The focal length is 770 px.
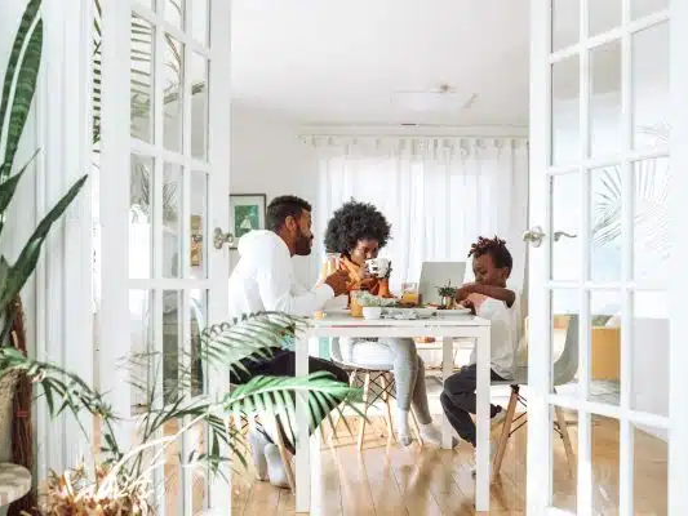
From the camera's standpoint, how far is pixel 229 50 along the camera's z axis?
2.36 meters

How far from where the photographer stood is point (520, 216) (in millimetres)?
7232

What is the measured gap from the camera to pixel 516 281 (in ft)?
23.1

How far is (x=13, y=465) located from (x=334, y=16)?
3.34 meters

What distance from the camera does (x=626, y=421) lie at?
2.04 m

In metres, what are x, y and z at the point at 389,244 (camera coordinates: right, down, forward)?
(0.42, -0.13, 7.15)

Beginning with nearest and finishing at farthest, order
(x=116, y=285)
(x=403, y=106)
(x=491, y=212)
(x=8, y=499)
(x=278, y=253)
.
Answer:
1. (x=8, y=499)
2. (x=116, y=285)
3. (x=278, y=253)
4. (x=403, y=106)
5. (x=491, y=212)

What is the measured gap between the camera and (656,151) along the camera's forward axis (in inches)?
77.1

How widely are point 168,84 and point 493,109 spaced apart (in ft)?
16.2

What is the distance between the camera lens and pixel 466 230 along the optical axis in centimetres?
717

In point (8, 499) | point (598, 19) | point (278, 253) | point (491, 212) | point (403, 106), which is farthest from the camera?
point (491, 212)

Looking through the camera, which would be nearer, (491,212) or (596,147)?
(596,147)

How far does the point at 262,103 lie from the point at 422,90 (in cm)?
173

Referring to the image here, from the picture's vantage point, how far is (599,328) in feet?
6.98

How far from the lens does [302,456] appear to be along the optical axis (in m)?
3.07

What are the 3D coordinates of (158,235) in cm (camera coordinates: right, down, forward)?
(-49, -6, 201)

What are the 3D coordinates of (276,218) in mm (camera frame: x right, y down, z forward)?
(-311, -183, 3560)

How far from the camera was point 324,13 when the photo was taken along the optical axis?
4.30m

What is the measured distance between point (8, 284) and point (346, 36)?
359 centimetres

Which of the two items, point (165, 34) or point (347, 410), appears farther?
point (347, 410)

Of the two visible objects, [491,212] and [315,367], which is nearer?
[315,367]

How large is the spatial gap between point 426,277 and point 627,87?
2785mm

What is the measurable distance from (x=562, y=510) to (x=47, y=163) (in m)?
1.70
